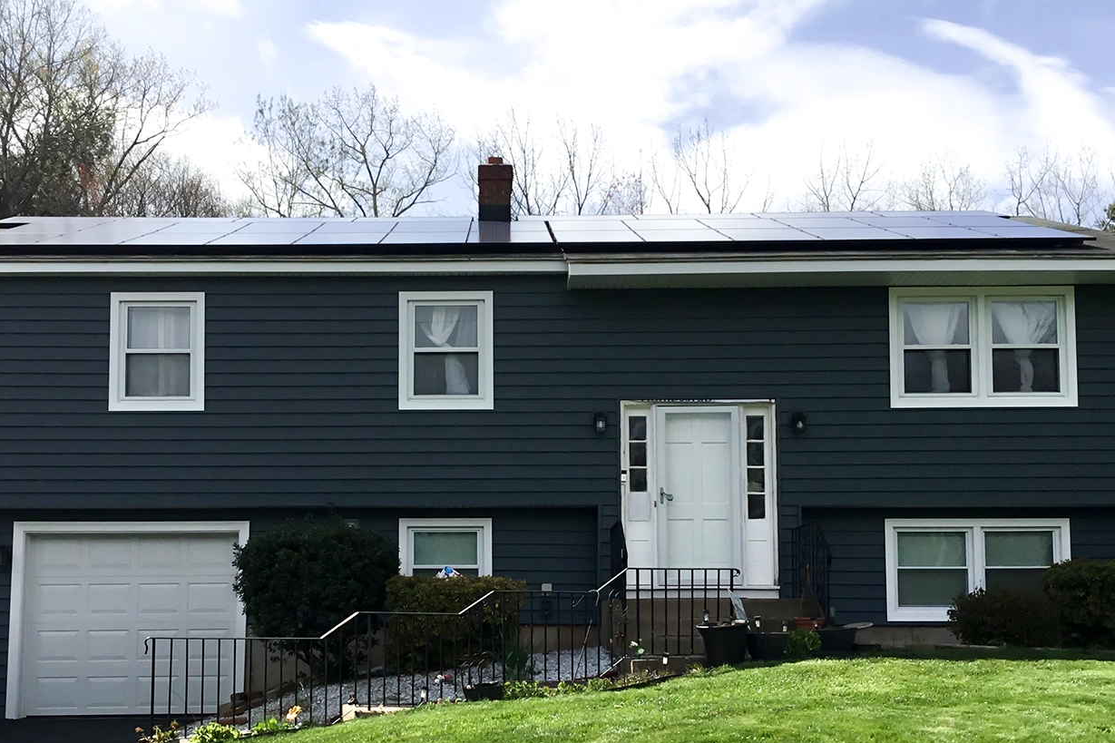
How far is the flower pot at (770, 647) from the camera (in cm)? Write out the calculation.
Edges: (747, 645), (787, 645)
Real size ~ 34.9 cm
Apparent size = 787 - 747 = 40 px
Focal length ~ 1310 px
Distance = focal length * real size / apparent size = 1310 * 34.9 / 40 = 1143.0 cm
